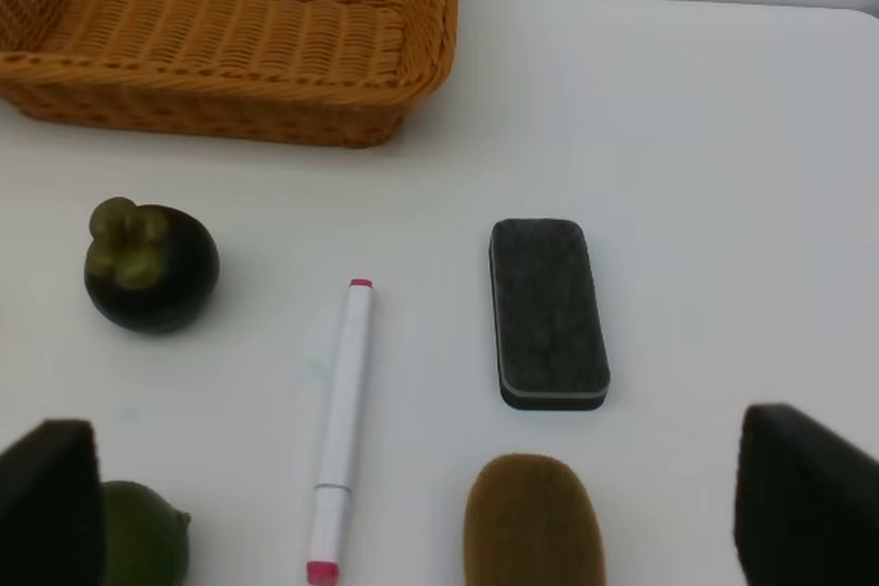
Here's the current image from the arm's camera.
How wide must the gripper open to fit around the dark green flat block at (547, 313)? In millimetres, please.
50 millimetres

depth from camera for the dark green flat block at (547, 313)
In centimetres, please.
44.8 centimetres

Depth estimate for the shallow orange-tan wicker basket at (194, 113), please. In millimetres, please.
526 millimetres

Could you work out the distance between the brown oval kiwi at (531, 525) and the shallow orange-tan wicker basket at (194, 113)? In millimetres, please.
300 millimetres

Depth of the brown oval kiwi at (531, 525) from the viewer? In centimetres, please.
34.8 centimetres

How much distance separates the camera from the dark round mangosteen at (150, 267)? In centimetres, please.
41.8 centimetres

